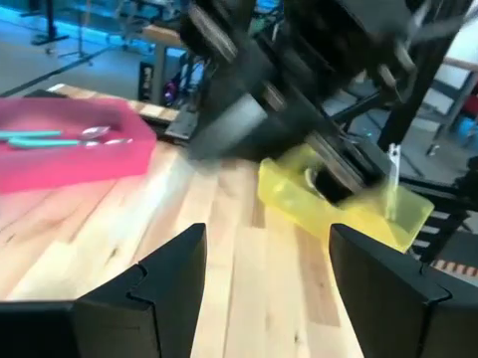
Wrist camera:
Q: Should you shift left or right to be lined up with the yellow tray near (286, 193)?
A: Right.
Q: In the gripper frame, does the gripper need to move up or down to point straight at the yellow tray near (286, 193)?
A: Down.
